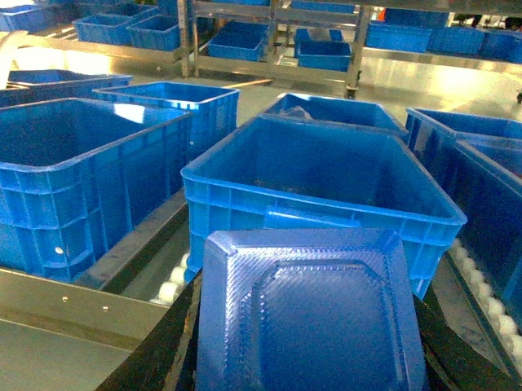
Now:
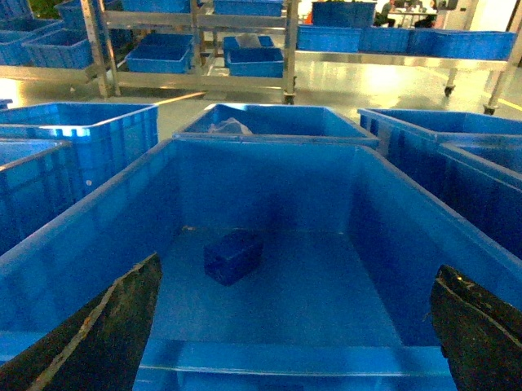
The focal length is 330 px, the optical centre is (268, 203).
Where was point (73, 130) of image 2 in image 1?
[188, 105]
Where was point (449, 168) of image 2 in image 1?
[460, 160]
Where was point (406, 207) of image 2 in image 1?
[407, 174]
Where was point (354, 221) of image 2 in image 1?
[379, 189]
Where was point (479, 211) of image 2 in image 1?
[471, 190]
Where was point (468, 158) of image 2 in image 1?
[471, 152]
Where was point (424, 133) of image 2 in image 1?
[447, 131]
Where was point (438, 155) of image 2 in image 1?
[454, 149]
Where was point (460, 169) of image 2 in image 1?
[465, 160]
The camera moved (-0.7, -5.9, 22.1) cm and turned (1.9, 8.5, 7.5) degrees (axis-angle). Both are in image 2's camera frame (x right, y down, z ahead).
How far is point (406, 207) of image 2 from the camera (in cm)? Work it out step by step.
In image 1: (407, 174)
Lens distortion: small
With the camera's turn undone = (407, 174) rotated by (-1.9, -8.5, -7.5) degrees = (348, 172)
Shift in x = 348 - 406 = -58 px
Pixels from centre = 348 - 268 = 80 px
Depth = (focal length * move right - pixels from centre * move ahead) / shift = (330 * (-0.7) - 80 * 22.1) / (-58) = (-231 - 1768) / (-58) = -1999 / (-58) = 34.5 cm
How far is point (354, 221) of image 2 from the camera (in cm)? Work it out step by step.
In image 1: (379, 189)
Lens distortion: small
With the camera's turn undone = (379, 189) rotated by (-1.9, -8.5, -7.5) degrees = (325, 190)
Shift in y = 190 - 221 = -31 px
Pixels from centre = 190 - 203 = -13 px
Depth = (focal length * move down - pixels from centre * move ahead) / shift = (330 * (-5.9) - (-13) * 22.1) / (-31) = (-1947 - (-287.3)) / (-31) = -1659.7 / (-31) = 53.5 cm
